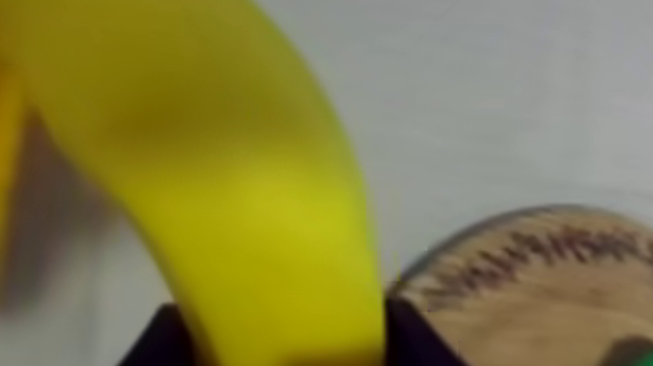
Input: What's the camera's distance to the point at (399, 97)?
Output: 18.3 in.
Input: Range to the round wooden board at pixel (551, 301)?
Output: 18.2 in.
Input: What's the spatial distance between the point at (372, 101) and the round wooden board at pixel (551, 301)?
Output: 6.8 in.
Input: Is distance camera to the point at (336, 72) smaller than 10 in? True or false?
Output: False.
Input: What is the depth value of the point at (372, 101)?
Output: 18.2 in.
